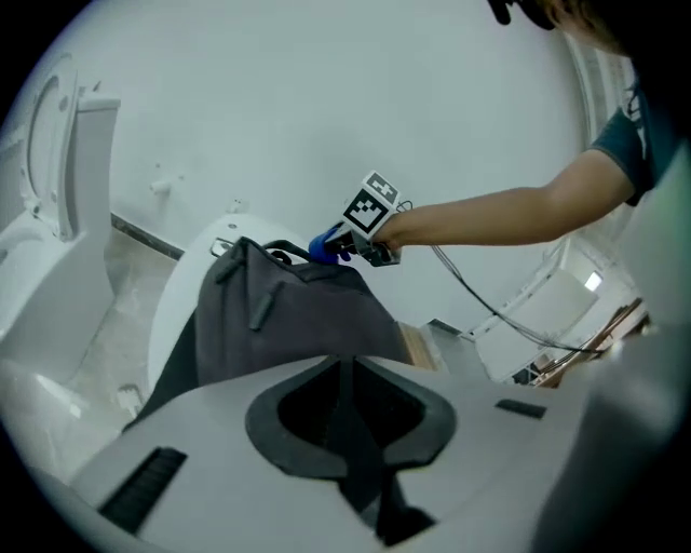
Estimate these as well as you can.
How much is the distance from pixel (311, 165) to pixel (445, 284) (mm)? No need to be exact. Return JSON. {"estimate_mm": 1166}
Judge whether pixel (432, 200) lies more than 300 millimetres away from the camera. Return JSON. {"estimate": true}
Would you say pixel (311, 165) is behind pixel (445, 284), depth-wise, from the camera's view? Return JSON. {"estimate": false}
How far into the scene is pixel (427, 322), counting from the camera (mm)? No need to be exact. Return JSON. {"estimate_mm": 1469}
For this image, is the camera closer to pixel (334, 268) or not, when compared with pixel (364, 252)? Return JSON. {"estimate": false}
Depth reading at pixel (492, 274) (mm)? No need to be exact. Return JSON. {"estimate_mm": 1173}
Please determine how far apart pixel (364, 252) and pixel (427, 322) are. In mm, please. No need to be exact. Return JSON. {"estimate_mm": 1477}
